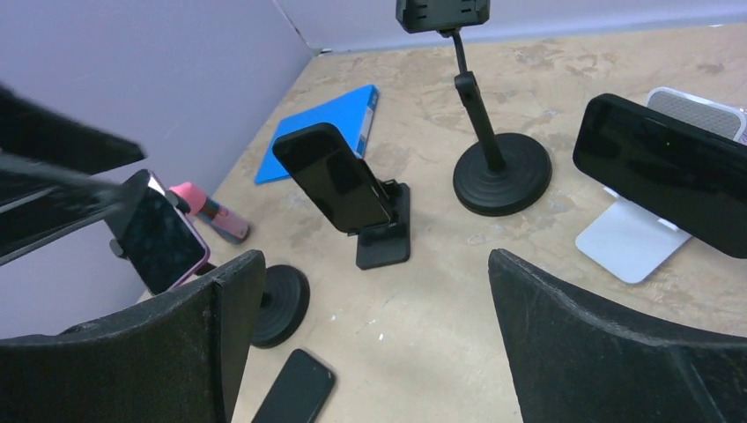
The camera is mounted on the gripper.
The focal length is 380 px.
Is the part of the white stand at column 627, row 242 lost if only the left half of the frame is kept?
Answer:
yes
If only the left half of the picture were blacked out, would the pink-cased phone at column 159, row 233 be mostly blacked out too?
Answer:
yes
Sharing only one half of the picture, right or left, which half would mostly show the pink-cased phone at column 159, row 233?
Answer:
left
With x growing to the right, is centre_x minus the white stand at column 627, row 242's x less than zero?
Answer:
yes
